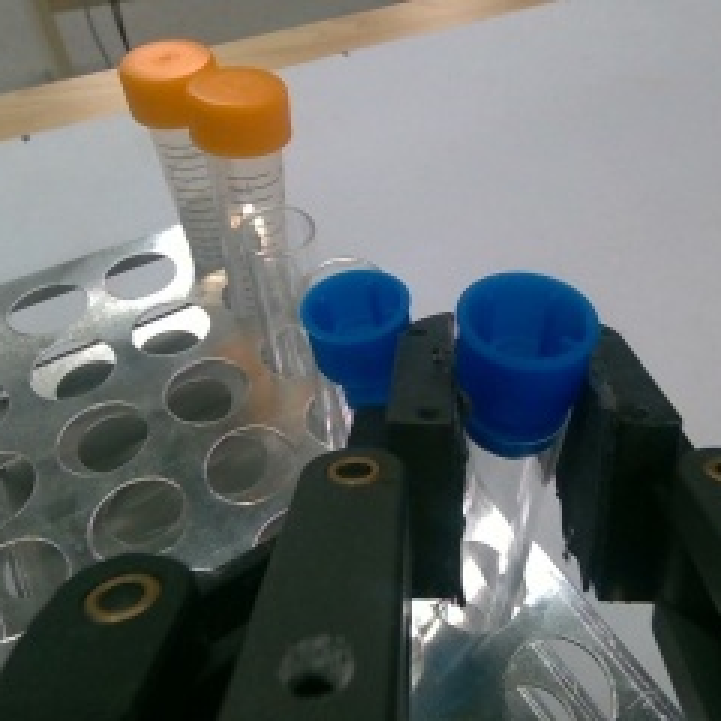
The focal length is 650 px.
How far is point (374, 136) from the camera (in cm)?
36.6
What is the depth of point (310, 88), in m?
0.40
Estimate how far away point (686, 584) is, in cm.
7.5
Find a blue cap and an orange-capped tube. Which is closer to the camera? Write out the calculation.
Blue cap: pixel (527, 319), depth: about 9.7 cm
Orange-capped tube: pixel (163, 64), depth: about 14.1 cm
Comparison: 9.7 < 14.1
Closer: blue cap
